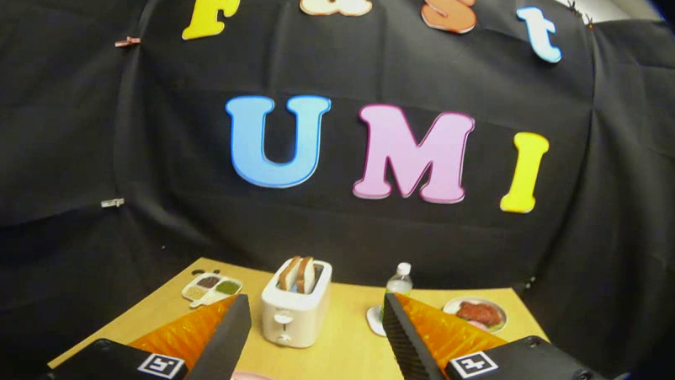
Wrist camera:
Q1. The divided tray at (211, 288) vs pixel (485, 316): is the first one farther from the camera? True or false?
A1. true

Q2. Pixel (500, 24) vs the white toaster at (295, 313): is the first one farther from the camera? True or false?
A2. true

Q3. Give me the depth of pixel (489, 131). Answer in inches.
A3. around 29.1 inches

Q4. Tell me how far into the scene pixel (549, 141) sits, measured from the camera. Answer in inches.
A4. around 28.1 inches

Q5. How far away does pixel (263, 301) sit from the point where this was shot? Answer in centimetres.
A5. around 52.8 centimetres

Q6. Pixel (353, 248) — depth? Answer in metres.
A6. around 0.883 metres

